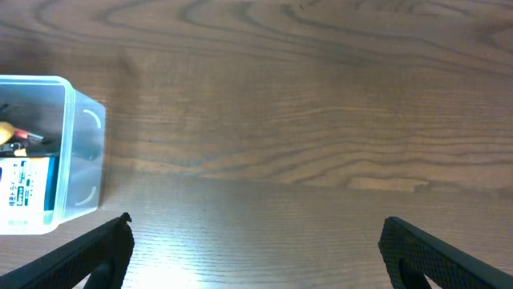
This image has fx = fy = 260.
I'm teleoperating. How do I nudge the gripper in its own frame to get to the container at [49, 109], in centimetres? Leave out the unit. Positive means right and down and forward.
[-32.0, 4.7, 31.1]
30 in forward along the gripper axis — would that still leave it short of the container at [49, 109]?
No.
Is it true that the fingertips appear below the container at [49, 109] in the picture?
Yes.
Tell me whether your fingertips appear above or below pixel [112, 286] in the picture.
Above.
